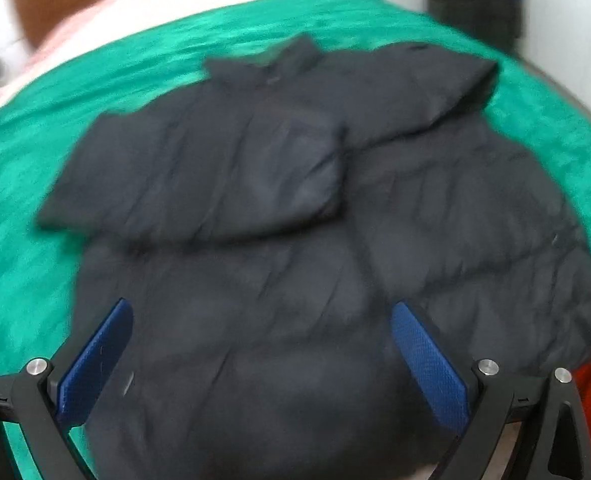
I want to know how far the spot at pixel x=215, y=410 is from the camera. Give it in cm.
Around 16.9 centimetres
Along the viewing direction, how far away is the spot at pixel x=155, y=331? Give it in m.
Around 0.211 metres
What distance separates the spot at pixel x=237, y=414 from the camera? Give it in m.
Around 0.167 metres
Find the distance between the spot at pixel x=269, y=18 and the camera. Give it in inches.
Around 27.3 inches
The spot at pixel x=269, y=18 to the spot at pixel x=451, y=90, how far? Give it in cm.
Around 64.0 centimetres
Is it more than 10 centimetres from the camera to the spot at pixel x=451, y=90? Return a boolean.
True
